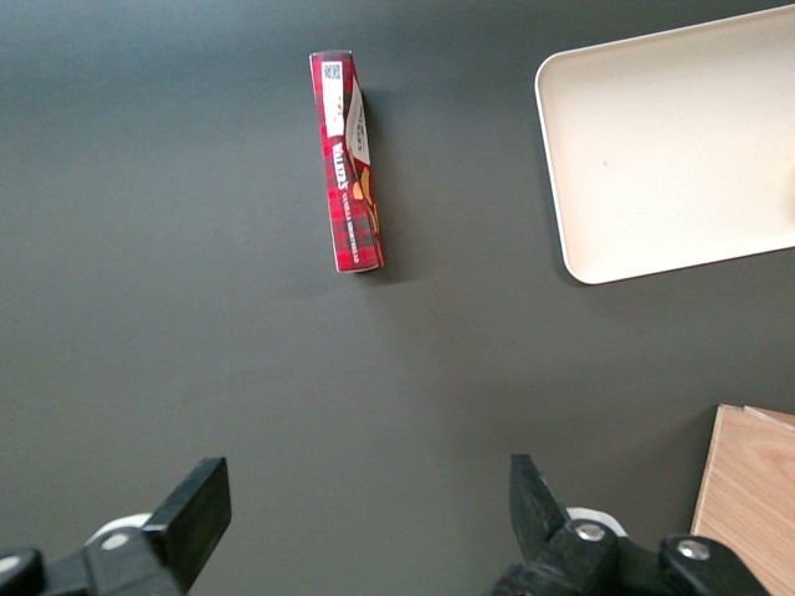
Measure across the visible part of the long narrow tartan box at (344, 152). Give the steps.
Actual size ~ 21.3 cm
Opposite edges: (332, 51), (360, 271)
Size in pixels = sqrt((360 - 332)**2 + (271 - 51)**2) = 222 px
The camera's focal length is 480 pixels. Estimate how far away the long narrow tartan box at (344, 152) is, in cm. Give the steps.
Distance from the camera = focal length * actual size / size in pixels = 480 * 21.3 / 222 = 46.1 cm
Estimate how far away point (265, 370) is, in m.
0.581
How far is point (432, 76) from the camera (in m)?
0.557
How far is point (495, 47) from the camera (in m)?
0.553
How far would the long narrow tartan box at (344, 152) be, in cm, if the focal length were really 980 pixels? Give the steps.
Distance from the camera = focal length * actual size / size in pixels = 980 * 21.3 / 222 = 94.0 cm
